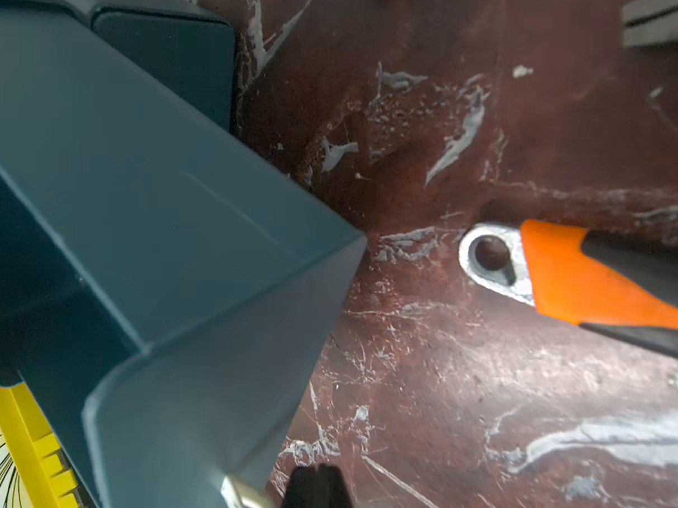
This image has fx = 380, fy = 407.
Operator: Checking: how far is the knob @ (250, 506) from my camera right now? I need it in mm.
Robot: 104 mm
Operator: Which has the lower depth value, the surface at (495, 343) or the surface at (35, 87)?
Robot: The surface at (35, 87)
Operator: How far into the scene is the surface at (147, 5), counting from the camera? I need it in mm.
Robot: 173 mm
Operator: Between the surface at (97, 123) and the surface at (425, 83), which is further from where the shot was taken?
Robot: The surface at (425, 83)
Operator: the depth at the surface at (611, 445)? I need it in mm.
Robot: 137 mm
